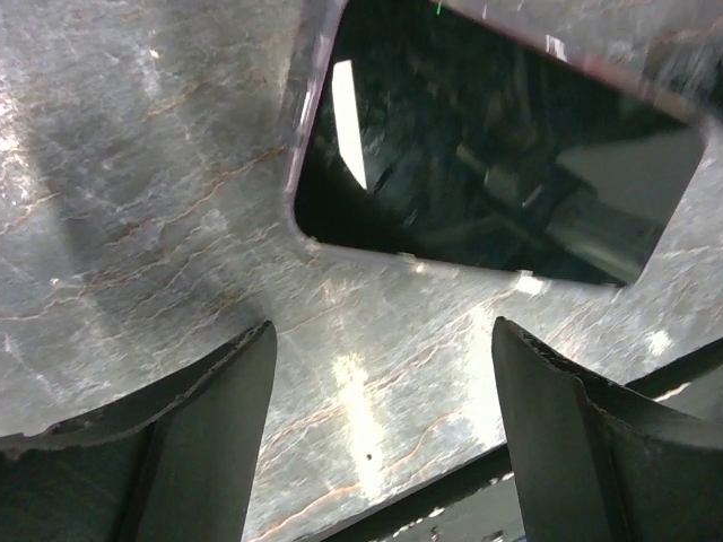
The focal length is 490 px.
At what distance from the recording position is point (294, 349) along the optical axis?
160 mm

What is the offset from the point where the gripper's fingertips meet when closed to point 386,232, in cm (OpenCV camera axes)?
(0.1, -3.1, 0.6)

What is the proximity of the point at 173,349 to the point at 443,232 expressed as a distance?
0.092m

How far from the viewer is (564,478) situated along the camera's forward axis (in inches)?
3.46

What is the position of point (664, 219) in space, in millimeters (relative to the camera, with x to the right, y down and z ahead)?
(133, -23, 206)

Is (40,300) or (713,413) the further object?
(713,413)

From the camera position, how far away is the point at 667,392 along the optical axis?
0.265 meters

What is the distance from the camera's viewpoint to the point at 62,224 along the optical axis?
120mm

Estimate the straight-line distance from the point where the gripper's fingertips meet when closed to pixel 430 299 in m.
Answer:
0.031

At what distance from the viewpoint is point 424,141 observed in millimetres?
147

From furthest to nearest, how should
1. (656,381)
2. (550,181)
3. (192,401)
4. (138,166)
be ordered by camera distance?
(656,381), (550,181), (138,166), (192,401)

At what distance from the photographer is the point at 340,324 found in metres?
0.163

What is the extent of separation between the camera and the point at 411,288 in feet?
0.552

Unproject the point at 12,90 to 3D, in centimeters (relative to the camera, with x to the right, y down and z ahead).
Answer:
(-7.4, -3.8, 10.7)

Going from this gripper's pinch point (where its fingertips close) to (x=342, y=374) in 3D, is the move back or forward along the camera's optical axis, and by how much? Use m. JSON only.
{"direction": "forward", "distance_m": 0.023}

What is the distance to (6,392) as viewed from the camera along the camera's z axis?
131 mm

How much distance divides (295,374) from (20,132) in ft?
0.326

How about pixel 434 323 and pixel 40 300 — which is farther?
pixel 434 323

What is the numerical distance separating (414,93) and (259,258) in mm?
65

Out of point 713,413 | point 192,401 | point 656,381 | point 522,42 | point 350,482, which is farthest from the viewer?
point 713,413

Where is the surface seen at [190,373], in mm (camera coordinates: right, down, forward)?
(-35, 21, 103)

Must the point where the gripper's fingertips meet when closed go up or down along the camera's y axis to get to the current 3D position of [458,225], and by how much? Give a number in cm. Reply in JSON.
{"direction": "up", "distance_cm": 3.5}

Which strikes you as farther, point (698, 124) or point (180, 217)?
point (698, 124)

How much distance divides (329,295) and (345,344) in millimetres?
21

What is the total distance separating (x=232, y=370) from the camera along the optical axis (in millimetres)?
108

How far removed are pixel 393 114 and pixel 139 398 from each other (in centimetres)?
9.8

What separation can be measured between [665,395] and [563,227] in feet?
0.498
